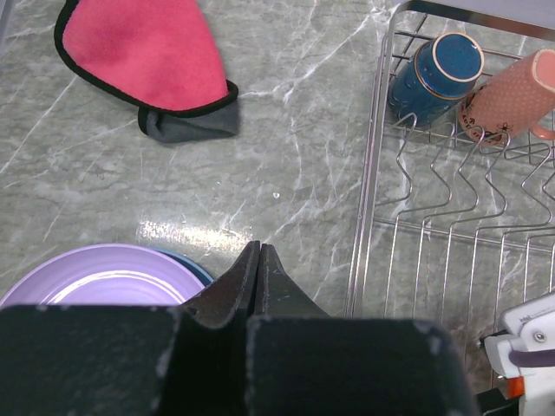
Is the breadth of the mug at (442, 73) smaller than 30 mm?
no
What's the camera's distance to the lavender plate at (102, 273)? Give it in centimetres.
30.1 cm
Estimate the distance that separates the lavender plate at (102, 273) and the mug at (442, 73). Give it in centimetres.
35.0 cm
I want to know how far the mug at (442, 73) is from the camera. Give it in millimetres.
297 mm
